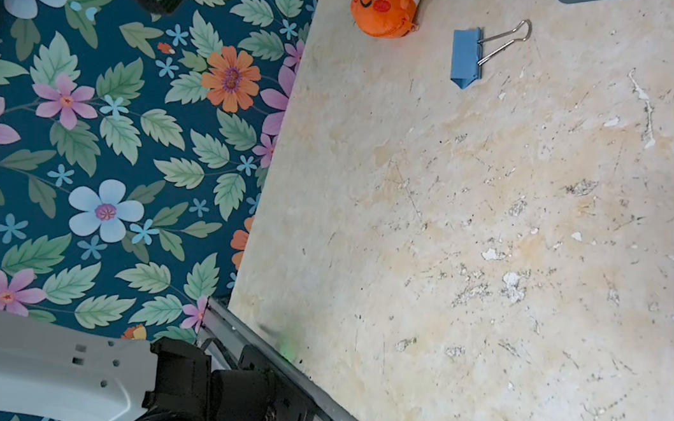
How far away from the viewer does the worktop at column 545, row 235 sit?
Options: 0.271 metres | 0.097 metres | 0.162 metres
0.271 metres

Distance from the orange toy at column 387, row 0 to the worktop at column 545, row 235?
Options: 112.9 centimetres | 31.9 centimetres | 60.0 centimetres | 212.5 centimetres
31.9 centimetres

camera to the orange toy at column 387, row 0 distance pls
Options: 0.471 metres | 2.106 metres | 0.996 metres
0.471 metres

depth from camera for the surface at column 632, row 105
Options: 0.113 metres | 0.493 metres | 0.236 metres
0.236 metres

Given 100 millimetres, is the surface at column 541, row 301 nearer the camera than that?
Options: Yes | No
No

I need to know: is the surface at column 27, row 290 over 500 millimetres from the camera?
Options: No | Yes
Yes

